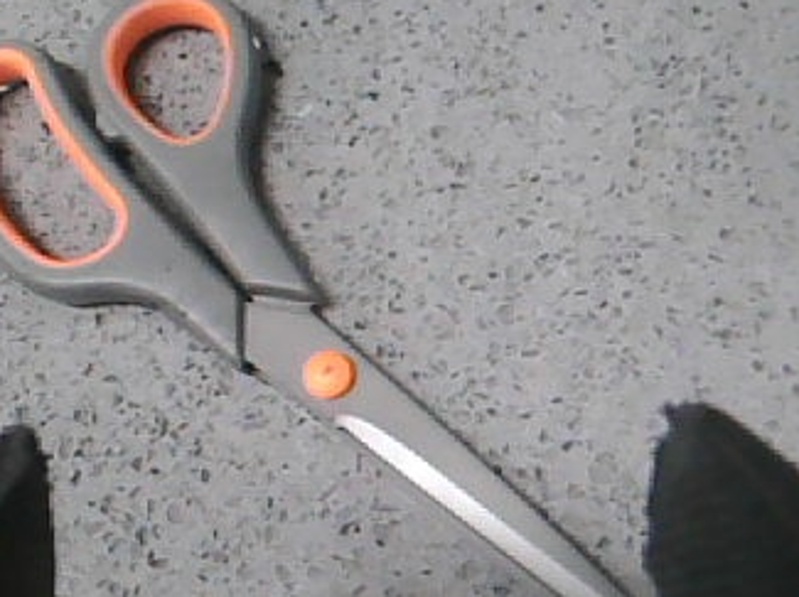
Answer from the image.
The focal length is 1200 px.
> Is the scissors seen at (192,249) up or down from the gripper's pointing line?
It's down.
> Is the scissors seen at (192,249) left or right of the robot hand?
The answer is left.
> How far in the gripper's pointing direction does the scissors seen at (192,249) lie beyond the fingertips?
0.135m ahead.
